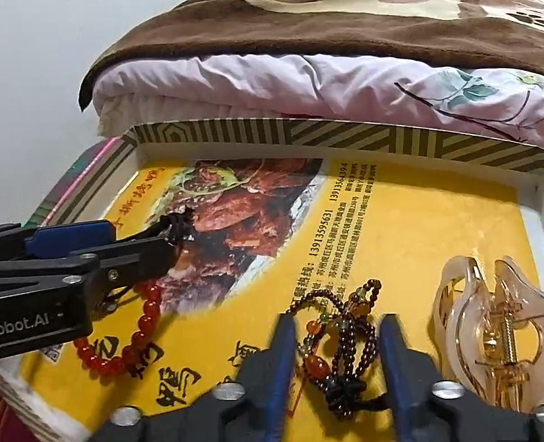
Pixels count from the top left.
Question: Identify the one closer to the camera: the bed located at <449, 79> or pixel <292, 49>.
Answer: The bed located at <449, 79>

Question: In terms of distance to the camera, which is greater: pixel <85, 315> or pixel <125, 116>?
Answer: Pixel <125, 116>

Question: Please identify which of pixel <495, 237> and pixel <126, 120> is nearest the camera.
Answer: Pixel <495, 237>

Question: In terms of distance to the camera, which is greater: pixel <124, 235> or pixel <101, 120>?
Answer: Pixel <101, 120>

